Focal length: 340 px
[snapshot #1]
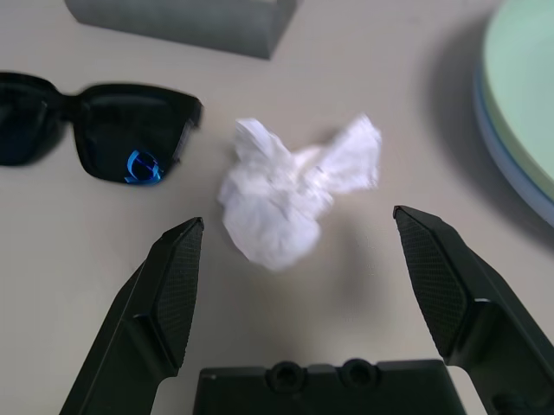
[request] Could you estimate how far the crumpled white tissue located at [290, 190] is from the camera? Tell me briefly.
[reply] 159 mm.
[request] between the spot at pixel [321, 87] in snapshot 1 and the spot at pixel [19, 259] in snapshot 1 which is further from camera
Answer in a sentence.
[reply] The spot at pixel [321, 87] in snapshot 1 is more distant.
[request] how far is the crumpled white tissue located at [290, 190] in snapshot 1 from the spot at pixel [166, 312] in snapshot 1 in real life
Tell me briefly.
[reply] Around 88 mm.
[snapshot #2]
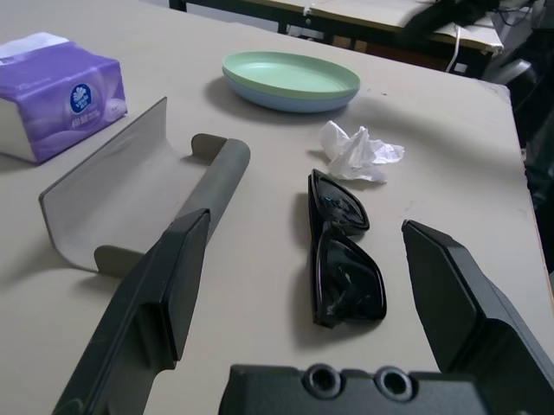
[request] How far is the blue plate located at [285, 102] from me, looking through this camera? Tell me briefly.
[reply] Roughly 411 mm.
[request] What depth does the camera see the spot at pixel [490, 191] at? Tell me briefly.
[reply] 355 mm.
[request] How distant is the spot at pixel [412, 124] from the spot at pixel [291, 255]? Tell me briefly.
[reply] Close to 312 mm.
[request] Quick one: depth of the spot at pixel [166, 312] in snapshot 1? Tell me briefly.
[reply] Roughly 86 mm from the viewpoint.
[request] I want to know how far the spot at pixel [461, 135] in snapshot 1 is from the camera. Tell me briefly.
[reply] Somewhere near 186 mm.
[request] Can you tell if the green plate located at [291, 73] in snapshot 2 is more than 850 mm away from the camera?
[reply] No
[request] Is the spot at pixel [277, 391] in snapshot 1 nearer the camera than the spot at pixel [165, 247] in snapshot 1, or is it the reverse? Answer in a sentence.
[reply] The spot at pixel [277, 391] in snapshot 1 is in front.
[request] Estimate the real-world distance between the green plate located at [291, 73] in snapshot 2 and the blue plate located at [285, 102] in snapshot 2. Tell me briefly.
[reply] Around 142 mm.
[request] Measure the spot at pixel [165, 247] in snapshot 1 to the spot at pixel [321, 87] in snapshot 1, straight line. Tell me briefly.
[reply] Just about 151 mm.
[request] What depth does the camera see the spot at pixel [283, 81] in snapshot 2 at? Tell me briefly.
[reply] Close to 500 mm.
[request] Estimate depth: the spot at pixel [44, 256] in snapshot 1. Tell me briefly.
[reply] Maybe 168 mm.
